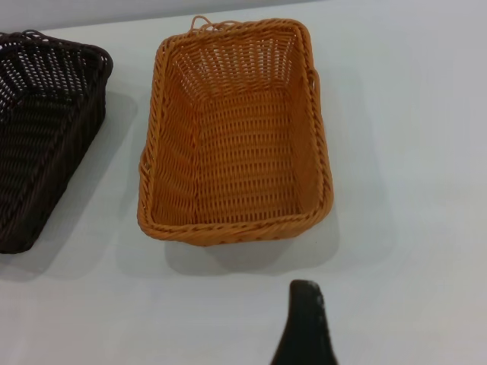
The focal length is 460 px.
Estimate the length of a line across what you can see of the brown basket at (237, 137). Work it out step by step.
Actual size ≈ 19.6 cm
Opposite edges: (148, 129), (324, 135)
Size in the image = √((324 − 148)² + (135 − 129)²) = 176 px
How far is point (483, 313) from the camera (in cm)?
44.5
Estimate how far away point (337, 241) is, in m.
0.509
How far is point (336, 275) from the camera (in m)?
0.491
